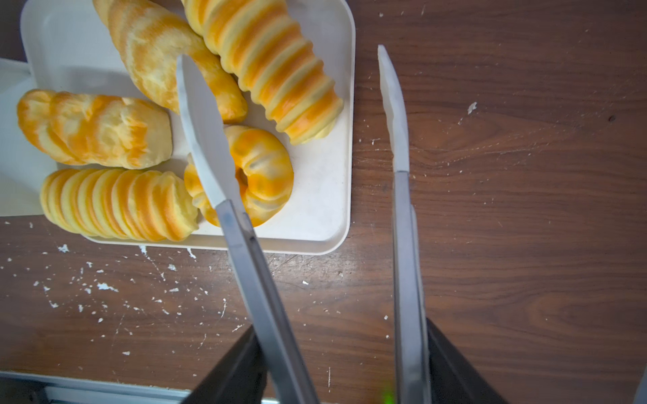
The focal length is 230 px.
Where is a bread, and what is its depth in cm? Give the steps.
Pixel: (105, 128)
Edges: (91, 163), (97, 95)
Size in pixels = sqrt((97 - 91)^2 + (163 - 95)^2) = 68 px
True size ≈ 6.0 cm
Distance from the camera = focal length * true size / size in pixels = 230 * 6.0 / 68 = 20.3 cm
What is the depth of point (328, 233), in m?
0.26
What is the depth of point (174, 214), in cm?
22.2
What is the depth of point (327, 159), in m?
0.24
